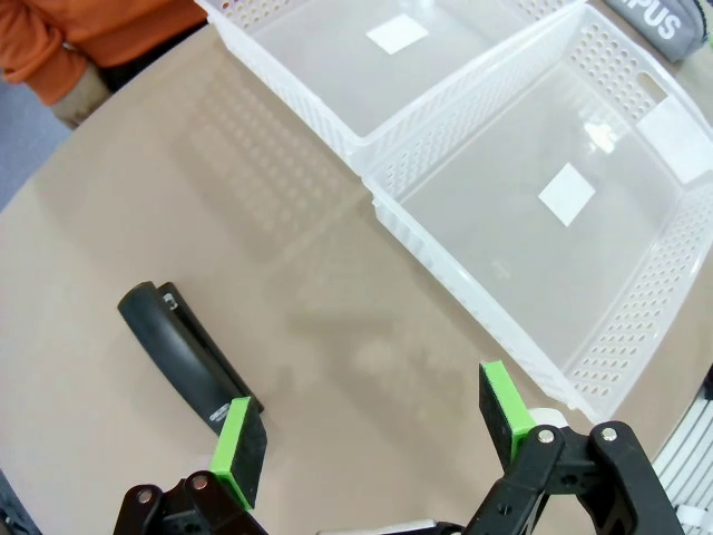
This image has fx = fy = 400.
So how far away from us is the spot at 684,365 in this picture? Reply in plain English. I'd estimate 11.0 in.
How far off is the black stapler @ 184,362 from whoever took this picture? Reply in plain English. Depth: 9.1 in.
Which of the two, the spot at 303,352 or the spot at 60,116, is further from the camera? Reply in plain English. The spot at 60,116 is further away.
